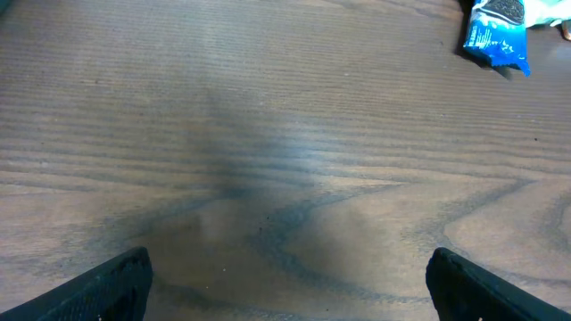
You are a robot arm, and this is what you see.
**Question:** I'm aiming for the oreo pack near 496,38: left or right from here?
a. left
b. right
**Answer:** b.

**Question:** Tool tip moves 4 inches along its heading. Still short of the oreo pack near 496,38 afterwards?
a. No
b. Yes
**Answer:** b.

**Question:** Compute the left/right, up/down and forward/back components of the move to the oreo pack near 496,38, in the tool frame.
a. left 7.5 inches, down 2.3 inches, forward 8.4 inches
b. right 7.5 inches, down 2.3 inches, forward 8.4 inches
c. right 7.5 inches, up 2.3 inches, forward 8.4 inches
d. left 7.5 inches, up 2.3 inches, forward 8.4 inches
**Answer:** c.

